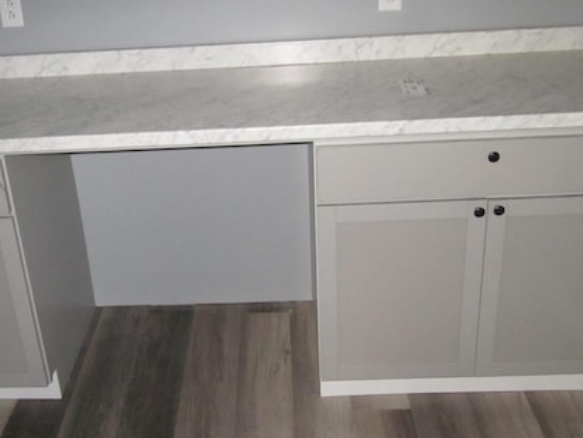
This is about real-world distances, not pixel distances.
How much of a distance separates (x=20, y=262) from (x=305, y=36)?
1.12 m

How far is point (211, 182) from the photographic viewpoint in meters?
2.58

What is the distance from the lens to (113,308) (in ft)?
9.15

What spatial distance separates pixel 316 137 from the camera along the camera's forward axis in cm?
193

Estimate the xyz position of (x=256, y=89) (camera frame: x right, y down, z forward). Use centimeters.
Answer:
(-10, -38, 221)

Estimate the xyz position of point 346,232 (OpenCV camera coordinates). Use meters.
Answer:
(0.15, 0.04, 2.07)

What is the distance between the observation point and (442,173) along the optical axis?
2.00 m

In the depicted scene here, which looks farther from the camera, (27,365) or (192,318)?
(192,318)

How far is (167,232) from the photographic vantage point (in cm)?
265

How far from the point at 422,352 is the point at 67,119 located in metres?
1.21

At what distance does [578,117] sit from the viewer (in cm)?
193

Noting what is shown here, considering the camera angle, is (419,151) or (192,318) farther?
(192,318)

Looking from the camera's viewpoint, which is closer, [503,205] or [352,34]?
[503,205]

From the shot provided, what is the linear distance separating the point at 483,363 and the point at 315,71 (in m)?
1.00

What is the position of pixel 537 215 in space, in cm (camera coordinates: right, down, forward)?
(64, -1, 205)

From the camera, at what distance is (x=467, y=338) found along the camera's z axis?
87.6 inches

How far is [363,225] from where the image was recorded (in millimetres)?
2064

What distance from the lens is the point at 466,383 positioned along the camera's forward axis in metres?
2.36

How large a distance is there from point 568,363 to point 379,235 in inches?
27.3

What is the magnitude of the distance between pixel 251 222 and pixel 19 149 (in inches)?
36.6

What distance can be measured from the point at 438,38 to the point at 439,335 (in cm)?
91
